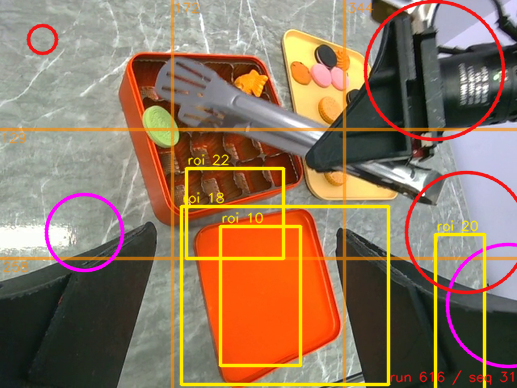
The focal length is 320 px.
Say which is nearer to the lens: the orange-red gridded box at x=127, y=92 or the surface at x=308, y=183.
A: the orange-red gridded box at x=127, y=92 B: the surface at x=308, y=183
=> A
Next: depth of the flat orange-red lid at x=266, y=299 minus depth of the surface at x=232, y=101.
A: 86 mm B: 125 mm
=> B
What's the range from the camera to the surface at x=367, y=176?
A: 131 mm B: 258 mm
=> B
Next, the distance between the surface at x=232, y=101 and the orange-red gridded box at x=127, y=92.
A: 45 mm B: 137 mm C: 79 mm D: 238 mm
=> B
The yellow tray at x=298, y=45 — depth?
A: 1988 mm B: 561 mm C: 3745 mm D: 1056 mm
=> B
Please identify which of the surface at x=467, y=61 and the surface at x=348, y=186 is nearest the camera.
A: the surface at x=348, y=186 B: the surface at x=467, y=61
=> B
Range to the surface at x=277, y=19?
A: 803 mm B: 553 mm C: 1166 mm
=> B
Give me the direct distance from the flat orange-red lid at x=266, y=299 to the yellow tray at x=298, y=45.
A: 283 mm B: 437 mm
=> B
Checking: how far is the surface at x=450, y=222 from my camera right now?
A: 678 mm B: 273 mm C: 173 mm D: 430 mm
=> A
